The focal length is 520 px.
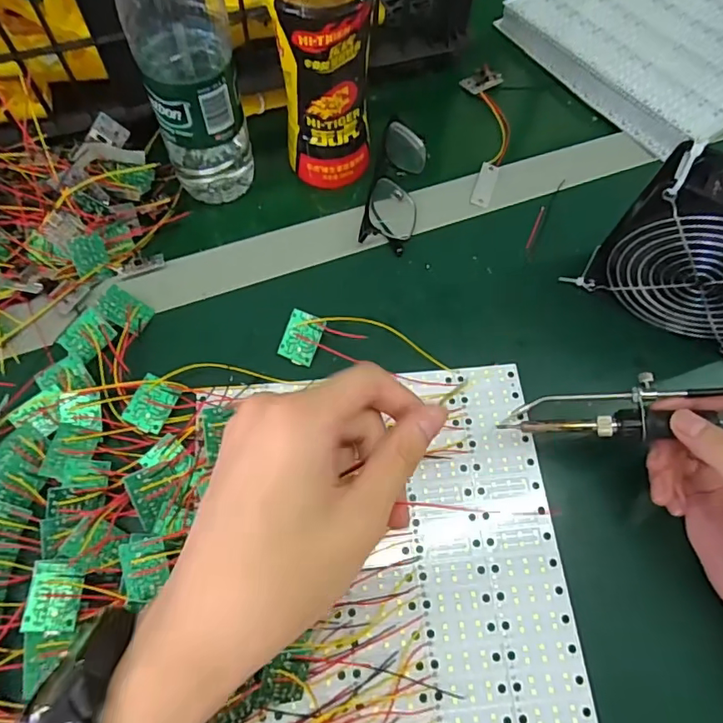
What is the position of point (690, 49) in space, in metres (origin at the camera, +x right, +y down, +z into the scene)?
(0.323, -0.305, 0.506)

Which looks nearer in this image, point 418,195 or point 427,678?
point 427,678

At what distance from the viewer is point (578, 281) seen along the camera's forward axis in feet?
1.323

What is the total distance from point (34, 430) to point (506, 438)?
0.313 meters

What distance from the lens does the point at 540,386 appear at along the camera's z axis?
1.206 ft

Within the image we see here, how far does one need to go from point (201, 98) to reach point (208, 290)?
133 mm

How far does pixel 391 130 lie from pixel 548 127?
6.71 inches

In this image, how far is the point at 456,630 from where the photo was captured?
12.20 inches

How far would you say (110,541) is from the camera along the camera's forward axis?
30.9 cm

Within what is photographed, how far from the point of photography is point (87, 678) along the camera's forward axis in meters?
0.174

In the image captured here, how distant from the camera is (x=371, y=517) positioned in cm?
20.8

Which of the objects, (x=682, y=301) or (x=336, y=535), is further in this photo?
(x=682, y=301)

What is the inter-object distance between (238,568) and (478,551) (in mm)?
197

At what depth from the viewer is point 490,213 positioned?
43.2 centimetres

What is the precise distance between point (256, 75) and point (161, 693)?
476 mm

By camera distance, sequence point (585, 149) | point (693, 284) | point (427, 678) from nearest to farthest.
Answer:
1. point (427, 678)
2. point (693, 284)
3. point (585, 149)

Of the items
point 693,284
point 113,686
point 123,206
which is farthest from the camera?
point 123,206

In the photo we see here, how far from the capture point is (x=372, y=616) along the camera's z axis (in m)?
0.311

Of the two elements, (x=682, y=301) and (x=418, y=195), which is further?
(x=418, y=195)

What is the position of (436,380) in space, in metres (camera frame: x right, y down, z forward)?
(0.054, 0.013, 0.371)

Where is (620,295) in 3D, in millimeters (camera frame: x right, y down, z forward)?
(194, -50, 386)

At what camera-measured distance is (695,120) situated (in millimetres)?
454

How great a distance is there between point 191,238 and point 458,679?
407mm
